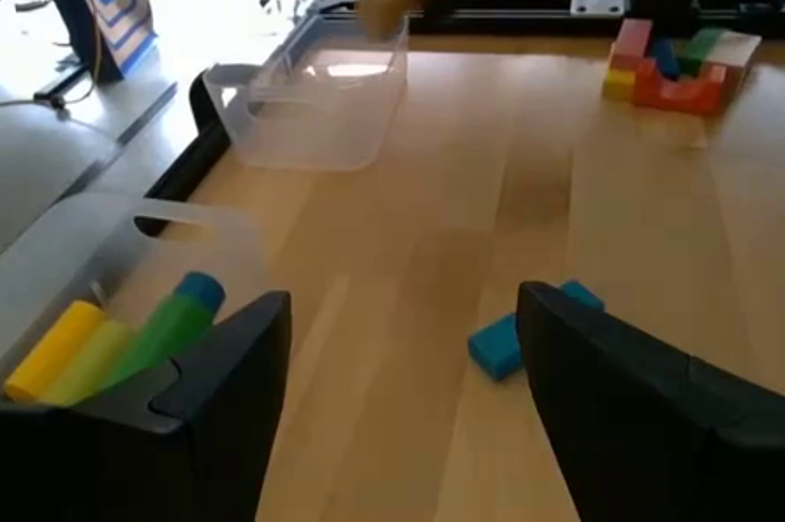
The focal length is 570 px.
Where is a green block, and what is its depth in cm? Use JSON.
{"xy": [696, 53], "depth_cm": 48.6}
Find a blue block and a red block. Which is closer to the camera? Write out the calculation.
Blue block: at (495, 347), depth: about 30.2 cm
Red block: at (690, 94), depth: about 45.4 cm
Compare the depths: 30.2 < 45.4
Answer: blue block
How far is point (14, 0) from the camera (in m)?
3.565
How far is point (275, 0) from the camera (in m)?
3.201
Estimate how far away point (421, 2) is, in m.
0.344
